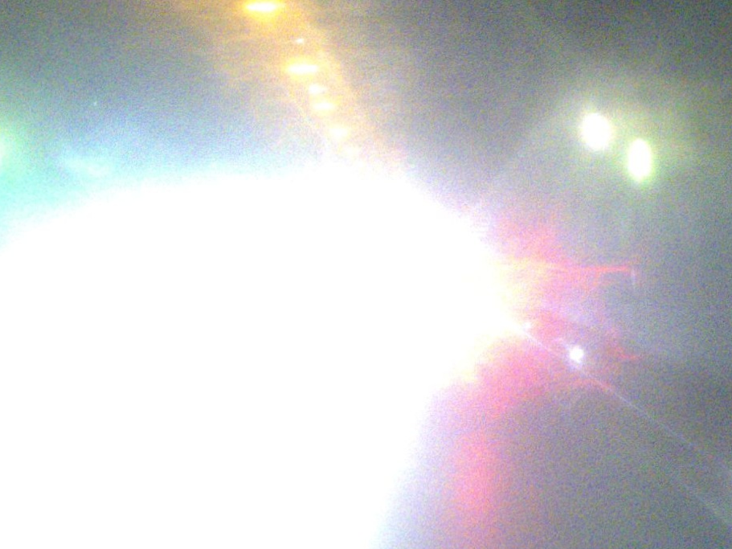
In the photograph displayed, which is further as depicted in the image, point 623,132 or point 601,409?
point 623,132

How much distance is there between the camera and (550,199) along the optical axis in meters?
25.9

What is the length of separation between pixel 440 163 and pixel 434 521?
336 cm

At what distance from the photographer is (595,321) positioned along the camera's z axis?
25.9 m

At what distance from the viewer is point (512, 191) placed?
2589cm

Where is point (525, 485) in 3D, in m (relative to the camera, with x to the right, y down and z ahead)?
(1.50, 1.97, 25.78)

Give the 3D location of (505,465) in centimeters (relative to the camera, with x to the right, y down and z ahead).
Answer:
(131, 178, 2590)

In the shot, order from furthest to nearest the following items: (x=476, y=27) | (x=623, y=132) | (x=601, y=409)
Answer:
(x=623, y=132) > (x=476, y=27) > (x=601, y=409)

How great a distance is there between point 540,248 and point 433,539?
9.53ft

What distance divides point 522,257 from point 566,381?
123 cm

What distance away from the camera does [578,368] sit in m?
25.9

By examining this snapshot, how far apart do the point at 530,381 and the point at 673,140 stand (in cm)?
1517

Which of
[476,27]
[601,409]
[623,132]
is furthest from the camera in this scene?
[623,132]

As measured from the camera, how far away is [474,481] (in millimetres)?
25932

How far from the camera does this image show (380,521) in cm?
2601

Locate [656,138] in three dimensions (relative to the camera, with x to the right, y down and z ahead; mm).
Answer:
(4286, -1993, 40524)

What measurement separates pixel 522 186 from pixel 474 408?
6.99ft

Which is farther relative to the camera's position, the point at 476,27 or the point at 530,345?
the point at 476,27

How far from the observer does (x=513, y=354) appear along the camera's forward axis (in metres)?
25.9

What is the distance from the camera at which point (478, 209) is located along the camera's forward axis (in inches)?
1021

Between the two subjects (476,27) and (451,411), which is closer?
(451,411)

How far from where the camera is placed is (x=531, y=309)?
26072 mm

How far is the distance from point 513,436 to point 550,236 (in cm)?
191
